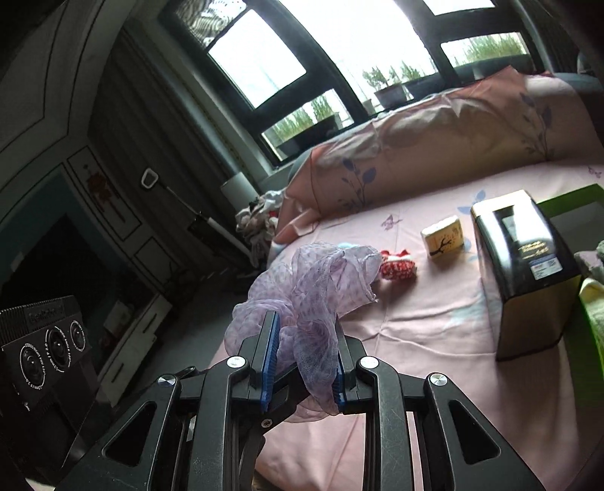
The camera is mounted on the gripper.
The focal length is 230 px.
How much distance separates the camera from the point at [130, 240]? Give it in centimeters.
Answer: Its depth is about 191.8 centimeters.
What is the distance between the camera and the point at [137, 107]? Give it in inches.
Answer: The point at [137, 107] sits about 45.4 inches away.
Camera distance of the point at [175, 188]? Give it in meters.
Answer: 1.619 meters, roughly.
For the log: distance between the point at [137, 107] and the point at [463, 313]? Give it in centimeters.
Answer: Straight line: 209.0 centimeters.
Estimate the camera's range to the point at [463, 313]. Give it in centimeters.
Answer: 25.1 centimeters, roughly.
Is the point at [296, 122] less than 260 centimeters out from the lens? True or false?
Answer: True
